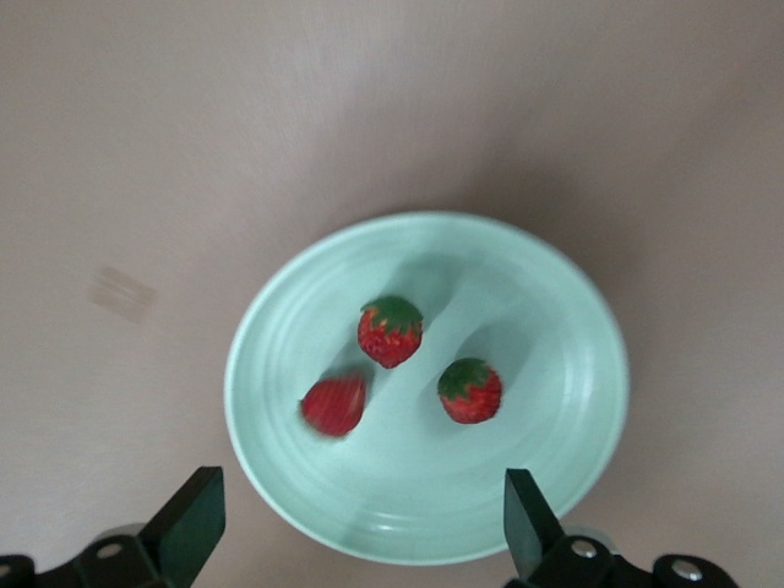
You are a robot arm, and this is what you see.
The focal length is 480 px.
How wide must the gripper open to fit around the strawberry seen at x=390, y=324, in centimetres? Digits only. 3.1
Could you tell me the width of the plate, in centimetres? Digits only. 19.2
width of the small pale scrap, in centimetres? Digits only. 2.8
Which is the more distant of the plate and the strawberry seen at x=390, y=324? plate
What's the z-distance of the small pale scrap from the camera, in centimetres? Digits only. 24.0
